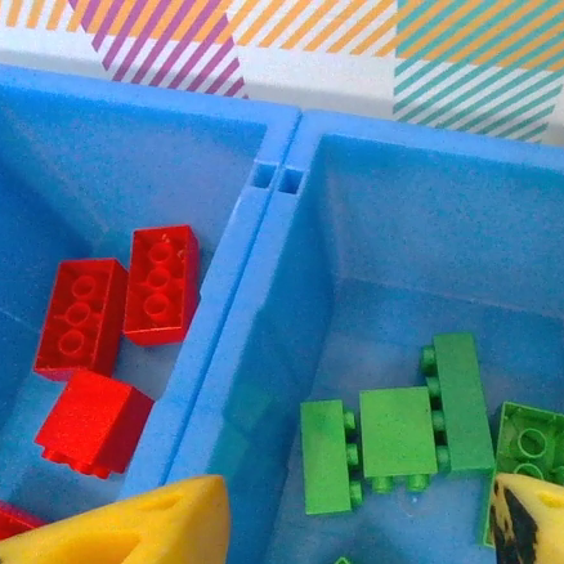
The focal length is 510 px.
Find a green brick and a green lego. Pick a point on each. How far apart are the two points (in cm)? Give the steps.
Green brick: at (450, 363), depth ≈ 23.9 cm
Green lego: at (329, 456), depth ≈ 22.1 cm
Difference across the image ≈ 6.8 cm
Depth difference = 23.9 - 22.1 = 1.8 cm
Straight-line distance = √(difference across the image² + depth difference²) = √(6.8² + 1.8²) = 7.0 cm
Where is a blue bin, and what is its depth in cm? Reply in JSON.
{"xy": [403, 235], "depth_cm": 24.5}
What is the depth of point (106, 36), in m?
0.281
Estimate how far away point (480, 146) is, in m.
0.193
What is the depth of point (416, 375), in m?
0.267
